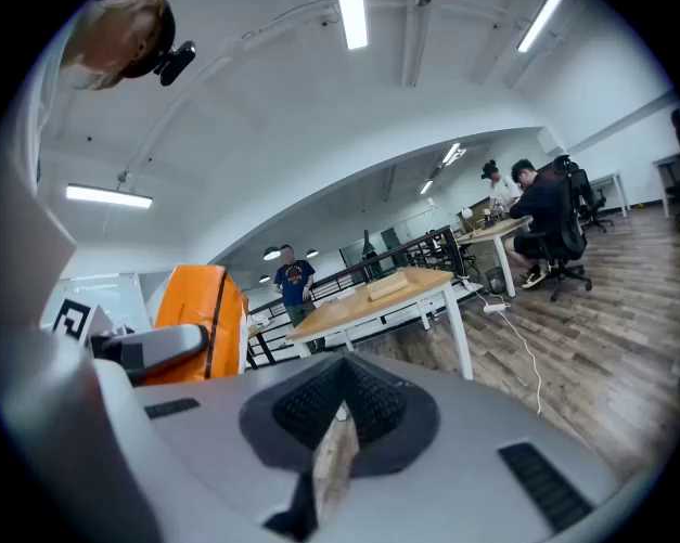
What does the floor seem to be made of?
Wood or wood-look planks
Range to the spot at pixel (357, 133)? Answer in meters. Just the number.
1.9
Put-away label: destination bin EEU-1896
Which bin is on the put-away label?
The label gives the destination bin as EEU-1896.
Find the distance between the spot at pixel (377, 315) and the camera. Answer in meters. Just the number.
0.8
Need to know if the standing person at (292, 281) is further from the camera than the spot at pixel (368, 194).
No.
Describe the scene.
A fisheye view shows a bright indoor workspace with white walls, long ceiling lights and a plank-patterned floor. A grey gripper fills the foreground beside a bright orange object, with light wood-topped tables behind it. Several people are around the room, including one in a dark blue T-shirt by a railing and one sitting in an office chair.
